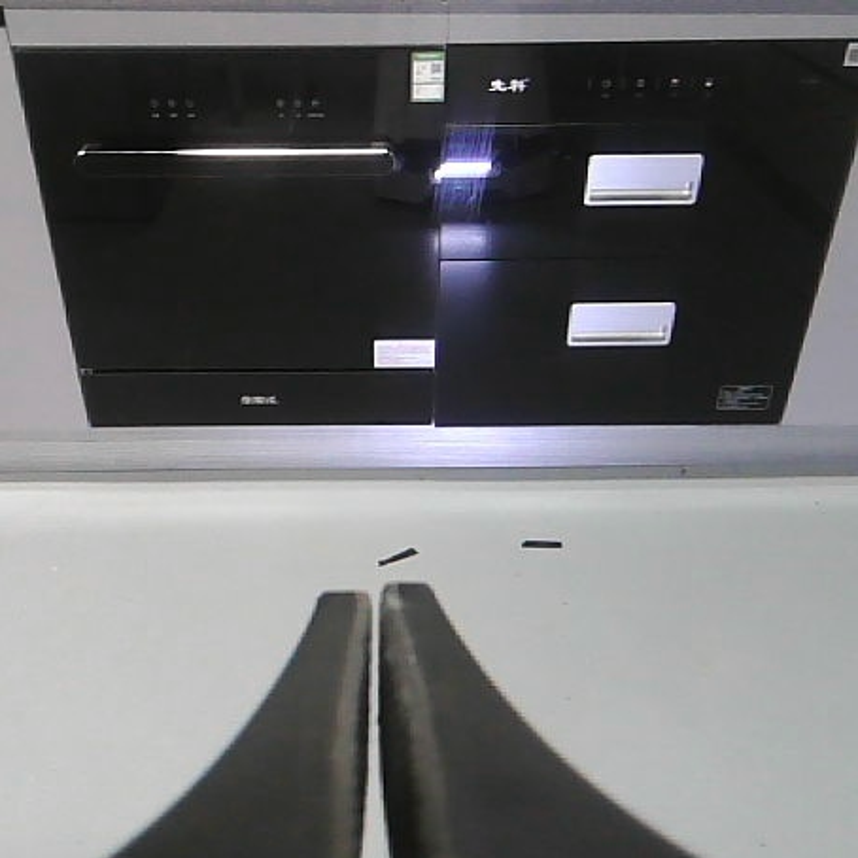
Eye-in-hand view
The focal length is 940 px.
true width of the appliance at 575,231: 0.59 meters
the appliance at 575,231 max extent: 1.13 meters
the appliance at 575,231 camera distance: 1.38 meters
